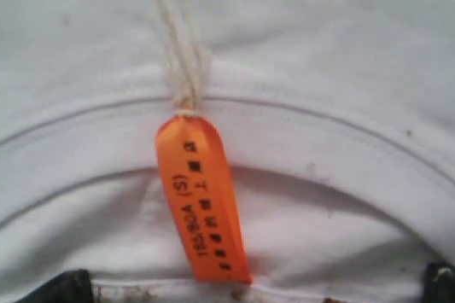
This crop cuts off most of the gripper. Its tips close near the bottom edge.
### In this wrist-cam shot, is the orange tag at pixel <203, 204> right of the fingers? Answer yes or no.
no

